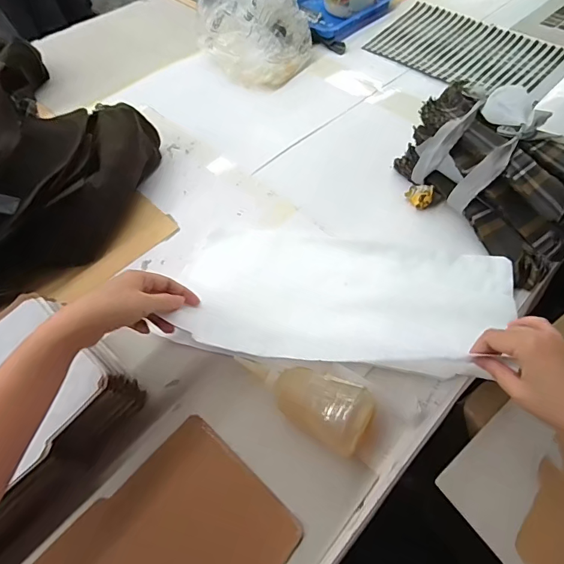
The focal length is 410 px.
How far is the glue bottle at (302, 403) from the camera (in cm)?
44.7
